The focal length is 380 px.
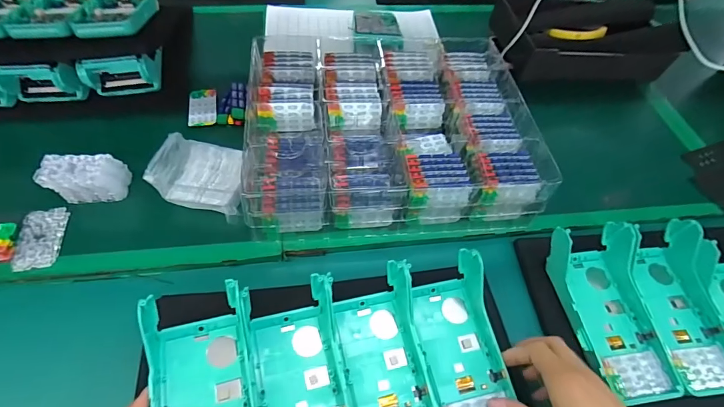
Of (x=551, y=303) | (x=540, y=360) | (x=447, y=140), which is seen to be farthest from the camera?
(x=447, y=140)

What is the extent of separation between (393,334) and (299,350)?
0.303ft

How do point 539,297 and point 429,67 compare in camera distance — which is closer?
point 539,297

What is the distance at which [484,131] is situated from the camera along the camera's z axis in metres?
0.454

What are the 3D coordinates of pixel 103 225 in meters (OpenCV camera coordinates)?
(-0.315, 0.026, 0.460)

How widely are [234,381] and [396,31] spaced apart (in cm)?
53.3

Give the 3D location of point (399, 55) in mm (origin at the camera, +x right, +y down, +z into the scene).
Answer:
(51, -205, 521)

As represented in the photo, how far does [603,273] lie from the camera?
0.430 meters

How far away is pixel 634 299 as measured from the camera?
40.2 cm

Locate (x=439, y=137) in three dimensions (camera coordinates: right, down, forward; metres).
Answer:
(0.097, -0.084, 0.477)

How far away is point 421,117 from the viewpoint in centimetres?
48.2

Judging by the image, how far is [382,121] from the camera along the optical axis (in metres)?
0.467

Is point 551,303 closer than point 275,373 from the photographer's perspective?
No

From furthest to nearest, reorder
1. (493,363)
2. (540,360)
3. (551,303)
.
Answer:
(551,303)
(493,363)
(540,360)

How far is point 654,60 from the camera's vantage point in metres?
0.579

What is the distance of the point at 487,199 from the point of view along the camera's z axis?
415 mm

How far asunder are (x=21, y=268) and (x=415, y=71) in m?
0.495

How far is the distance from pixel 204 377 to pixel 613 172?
0.551 m

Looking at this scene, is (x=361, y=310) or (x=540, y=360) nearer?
(x=540, y=360)

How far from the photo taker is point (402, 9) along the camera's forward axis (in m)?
0.712

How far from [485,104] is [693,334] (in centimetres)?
33.6

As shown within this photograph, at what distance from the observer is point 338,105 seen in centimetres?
45.8

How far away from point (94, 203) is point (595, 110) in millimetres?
713
